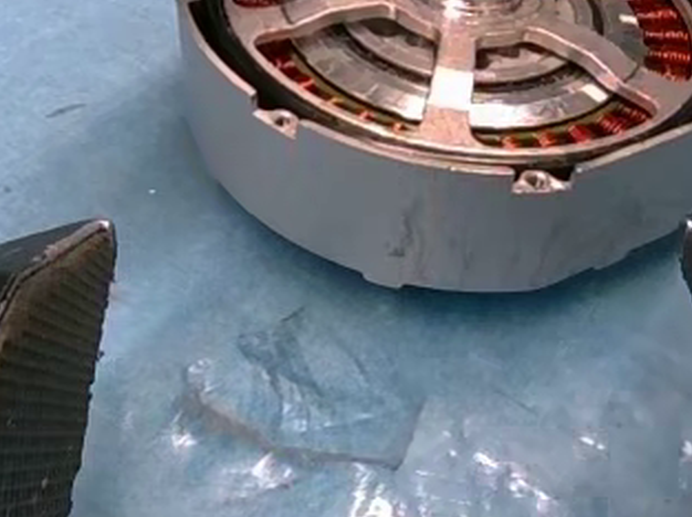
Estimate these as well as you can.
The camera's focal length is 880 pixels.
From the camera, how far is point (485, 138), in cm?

Approx. 12 cm.

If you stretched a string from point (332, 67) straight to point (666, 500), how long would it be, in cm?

Approx. 7 cm.

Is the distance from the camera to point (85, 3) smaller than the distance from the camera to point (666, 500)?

No.

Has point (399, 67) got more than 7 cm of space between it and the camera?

Yes.

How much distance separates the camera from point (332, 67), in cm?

Approx. 13 cm.

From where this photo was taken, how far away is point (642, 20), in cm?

Approx. 14 cm.

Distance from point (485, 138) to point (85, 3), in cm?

Approx. 10 cm.

